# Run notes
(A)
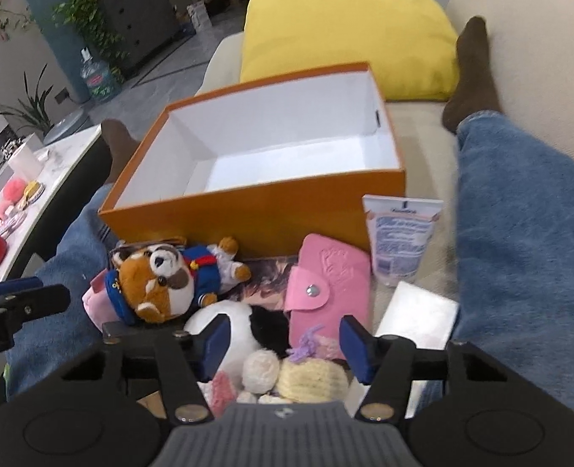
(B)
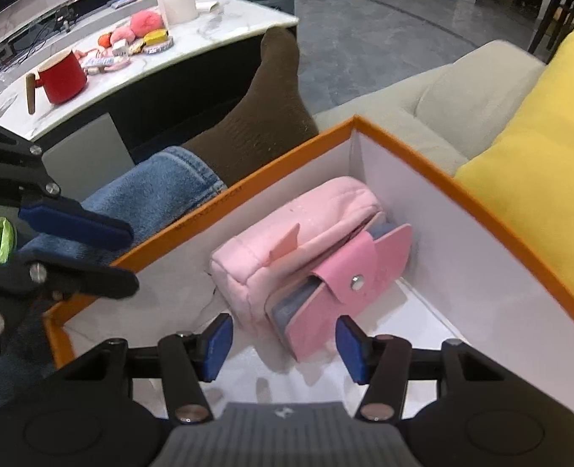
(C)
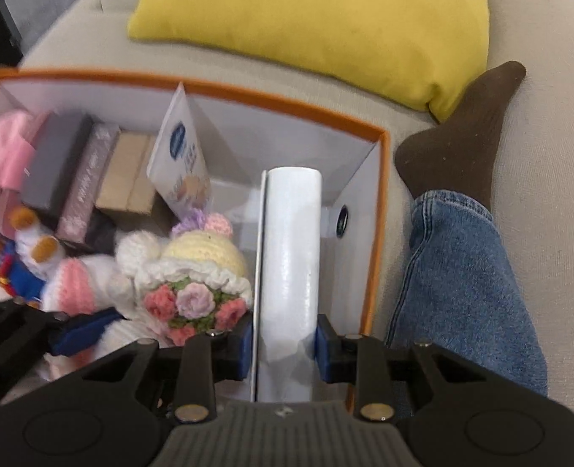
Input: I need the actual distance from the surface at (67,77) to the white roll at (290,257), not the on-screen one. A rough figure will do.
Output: 18 cm.
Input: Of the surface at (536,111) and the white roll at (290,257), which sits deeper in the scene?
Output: The surface at (536,111).
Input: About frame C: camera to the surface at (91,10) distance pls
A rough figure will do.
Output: 36 cm.
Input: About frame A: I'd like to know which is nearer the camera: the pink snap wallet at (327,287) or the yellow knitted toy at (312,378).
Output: The yellow knitted toy.
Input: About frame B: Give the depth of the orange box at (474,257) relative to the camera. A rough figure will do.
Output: 16 cm.
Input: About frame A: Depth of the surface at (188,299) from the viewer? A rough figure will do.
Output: 28 cm.
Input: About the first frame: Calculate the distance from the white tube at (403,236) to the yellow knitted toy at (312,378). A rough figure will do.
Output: 13 cm.
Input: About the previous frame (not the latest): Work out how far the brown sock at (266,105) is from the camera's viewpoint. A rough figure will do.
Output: 34 cm.
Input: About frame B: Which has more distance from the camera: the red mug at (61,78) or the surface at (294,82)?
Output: The red mug at (61,78).
